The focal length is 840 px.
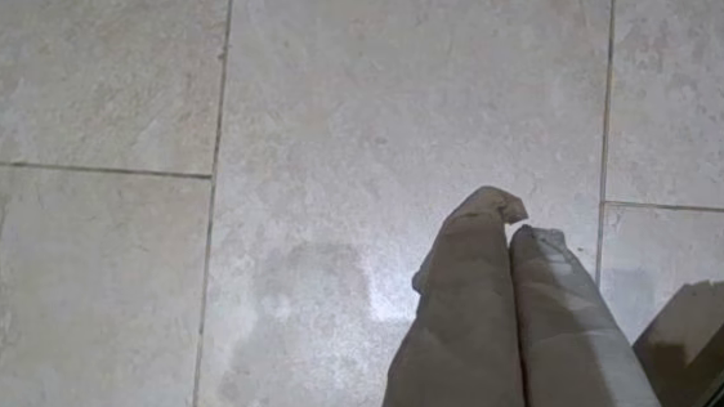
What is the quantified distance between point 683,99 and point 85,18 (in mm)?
537

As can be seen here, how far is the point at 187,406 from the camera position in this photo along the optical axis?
74.0 centimetres

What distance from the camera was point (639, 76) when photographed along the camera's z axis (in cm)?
72.1

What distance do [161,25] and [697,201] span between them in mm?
500

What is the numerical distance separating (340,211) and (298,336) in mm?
117

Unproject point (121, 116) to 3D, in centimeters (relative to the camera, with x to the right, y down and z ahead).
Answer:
(-21.3, -7.5, 77.5)

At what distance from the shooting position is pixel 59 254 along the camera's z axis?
770 mm

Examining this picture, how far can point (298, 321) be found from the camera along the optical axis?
737 millimetres

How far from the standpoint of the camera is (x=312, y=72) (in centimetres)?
75.7

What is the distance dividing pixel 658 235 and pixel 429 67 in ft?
0.815

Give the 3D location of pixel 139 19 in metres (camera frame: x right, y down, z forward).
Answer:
(-0.197, -0.162, 0.780)

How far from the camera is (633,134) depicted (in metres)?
0.717

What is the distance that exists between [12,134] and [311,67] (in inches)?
10.97

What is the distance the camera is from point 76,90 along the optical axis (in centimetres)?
78.2

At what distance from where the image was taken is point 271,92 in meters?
0.760

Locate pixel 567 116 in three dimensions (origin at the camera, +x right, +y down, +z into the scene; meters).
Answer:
(0.181, -0.075, 0.726)

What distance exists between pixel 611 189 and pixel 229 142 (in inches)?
13.37

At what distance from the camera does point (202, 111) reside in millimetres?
766
